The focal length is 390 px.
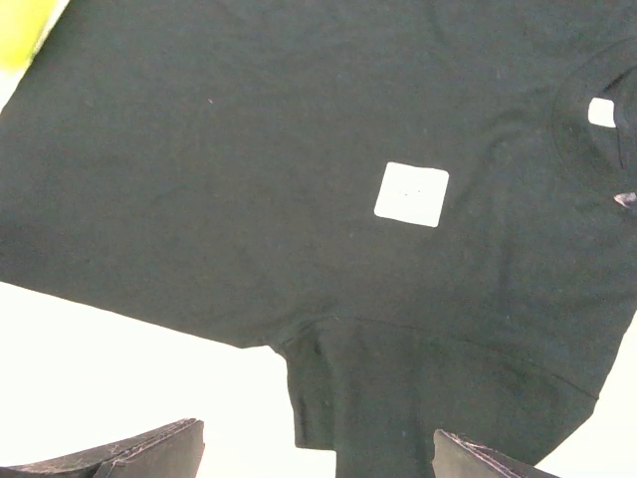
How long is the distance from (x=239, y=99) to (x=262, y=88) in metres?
0.02

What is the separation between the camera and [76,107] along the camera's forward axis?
0.38 metres

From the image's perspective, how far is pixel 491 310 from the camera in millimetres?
269

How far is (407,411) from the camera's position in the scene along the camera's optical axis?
26.2cm

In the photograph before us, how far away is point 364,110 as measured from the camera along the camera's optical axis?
1.070 ft

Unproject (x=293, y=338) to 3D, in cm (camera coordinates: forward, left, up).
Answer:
(28.8, 1.7, -7.4)

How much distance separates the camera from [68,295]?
1.079ft

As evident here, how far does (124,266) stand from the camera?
32.6 cm

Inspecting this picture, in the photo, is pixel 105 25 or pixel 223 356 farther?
pixel 105 25

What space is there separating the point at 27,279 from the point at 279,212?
23.3 cm

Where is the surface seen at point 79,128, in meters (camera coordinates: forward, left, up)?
(0.374, 0.229, 0.105)

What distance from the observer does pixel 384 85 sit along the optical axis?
0.33m

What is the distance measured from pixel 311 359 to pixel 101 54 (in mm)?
368

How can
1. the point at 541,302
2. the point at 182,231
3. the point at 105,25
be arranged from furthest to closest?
the point at 105,25 > the point at 182,231 > the point at 541,302

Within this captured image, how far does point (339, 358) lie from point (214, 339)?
9.7cm

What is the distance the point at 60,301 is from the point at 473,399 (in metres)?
0.33

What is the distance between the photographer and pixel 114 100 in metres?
0.38

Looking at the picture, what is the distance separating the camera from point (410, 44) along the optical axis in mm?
336

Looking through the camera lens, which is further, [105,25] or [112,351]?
[105,25]

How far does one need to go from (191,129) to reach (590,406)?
1.201 feet

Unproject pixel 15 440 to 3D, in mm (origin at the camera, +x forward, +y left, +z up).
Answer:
(305, 236, -159)

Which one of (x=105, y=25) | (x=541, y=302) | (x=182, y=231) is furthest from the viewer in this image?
(x=105, y=25)

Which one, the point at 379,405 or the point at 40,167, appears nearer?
the point at 379,405
